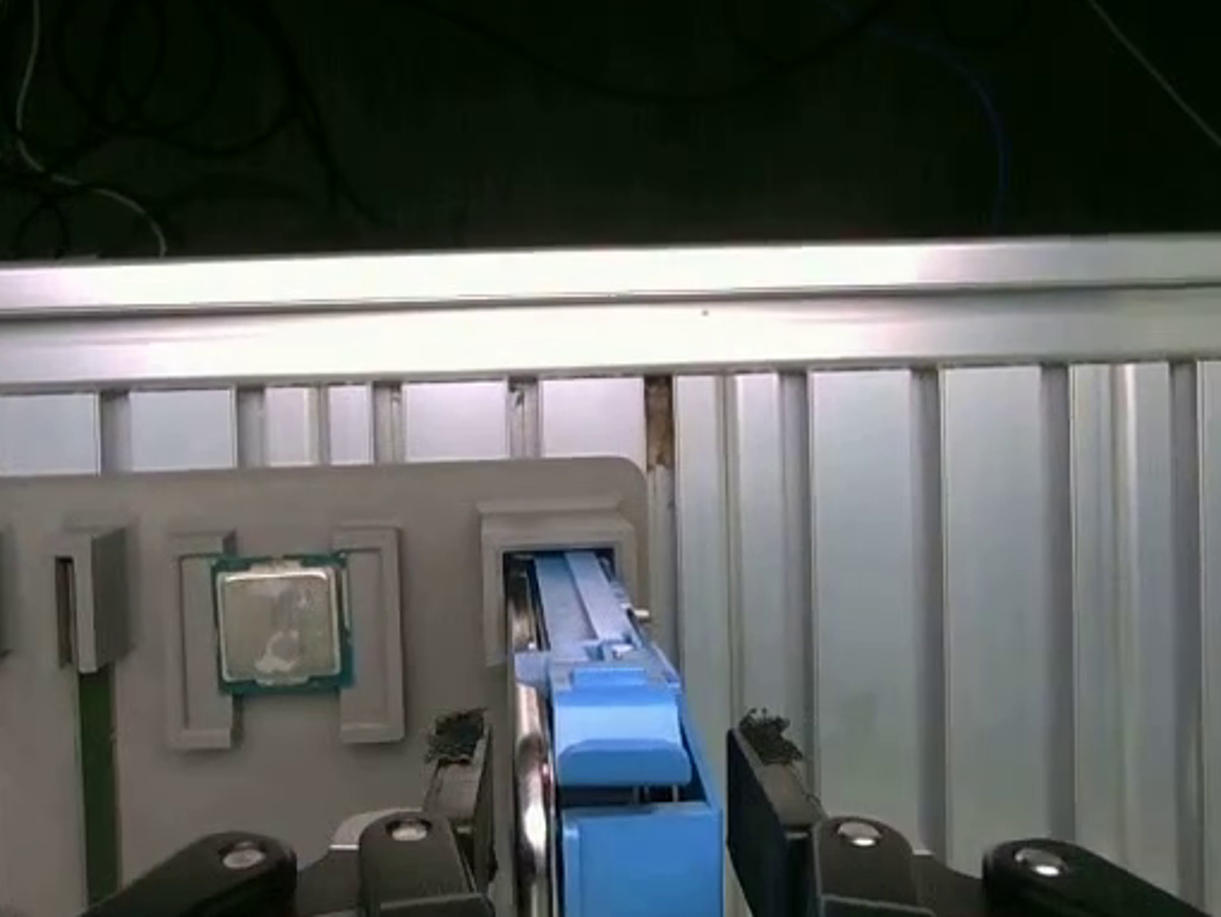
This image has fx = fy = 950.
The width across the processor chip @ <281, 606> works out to 34 millimetres.
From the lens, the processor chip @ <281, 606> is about 256 millimetres away.
